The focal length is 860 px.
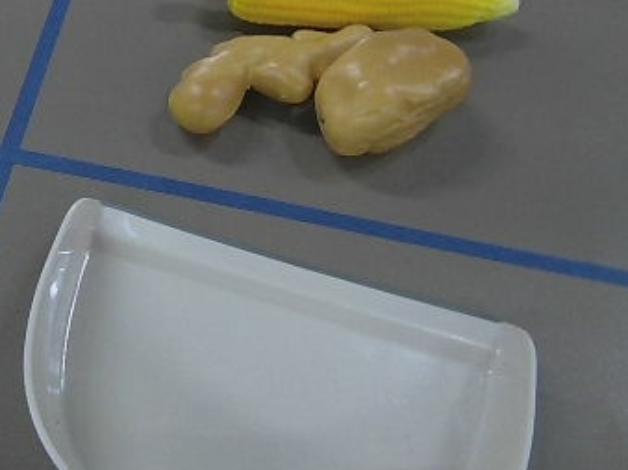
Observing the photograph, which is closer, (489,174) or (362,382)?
(362,382)

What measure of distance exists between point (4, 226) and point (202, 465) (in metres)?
0.155

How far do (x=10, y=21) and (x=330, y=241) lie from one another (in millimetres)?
229

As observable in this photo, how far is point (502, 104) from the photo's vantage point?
0.535 metres

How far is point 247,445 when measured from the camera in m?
0.400

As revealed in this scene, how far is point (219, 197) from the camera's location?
18.18 inches

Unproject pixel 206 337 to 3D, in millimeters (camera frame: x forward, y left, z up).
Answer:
(421, 52, -50)

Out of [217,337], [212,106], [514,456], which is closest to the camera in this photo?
[514,456]

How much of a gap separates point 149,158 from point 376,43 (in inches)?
5.50

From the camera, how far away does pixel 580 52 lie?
0.569 metres

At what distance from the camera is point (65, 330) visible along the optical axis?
15.93 inches

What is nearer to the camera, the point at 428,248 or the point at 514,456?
the point at 514,456

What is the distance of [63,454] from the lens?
0.361m

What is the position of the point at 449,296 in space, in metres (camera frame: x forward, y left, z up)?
(0.462, -0.070, -0.032)

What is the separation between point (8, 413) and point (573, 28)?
1.392 ft

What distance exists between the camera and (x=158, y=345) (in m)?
0.413

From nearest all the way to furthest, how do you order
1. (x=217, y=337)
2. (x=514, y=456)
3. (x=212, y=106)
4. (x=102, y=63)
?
(x=514, y=456), (x=217, y=337), (x=212, y=106), (x=102, y=63)

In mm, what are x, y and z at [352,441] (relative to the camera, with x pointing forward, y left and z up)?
(412, -17, -96)

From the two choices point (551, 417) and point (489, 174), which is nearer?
point (551, 417)

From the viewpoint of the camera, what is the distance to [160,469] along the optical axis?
0.387 m

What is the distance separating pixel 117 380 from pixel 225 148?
14.5 cm

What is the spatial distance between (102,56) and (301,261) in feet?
0.557

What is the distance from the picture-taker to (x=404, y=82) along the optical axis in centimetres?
46.2
